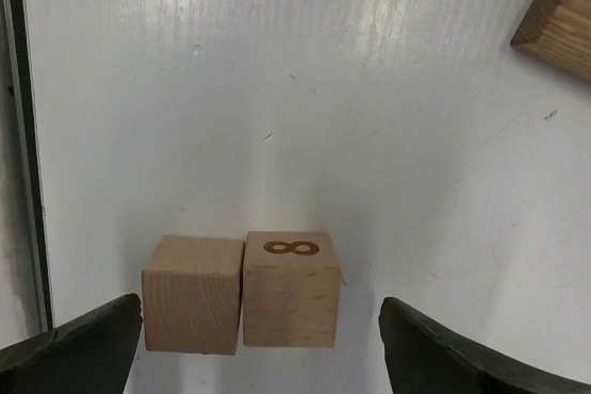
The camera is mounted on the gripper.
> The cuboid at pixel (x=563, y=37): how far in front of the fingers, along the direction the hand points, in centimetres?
4 cm
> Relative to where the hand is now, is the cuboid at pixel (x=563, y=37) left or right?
Right
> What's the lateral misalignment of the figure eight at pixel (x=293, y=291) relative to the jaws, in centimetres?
Right by 1 cm
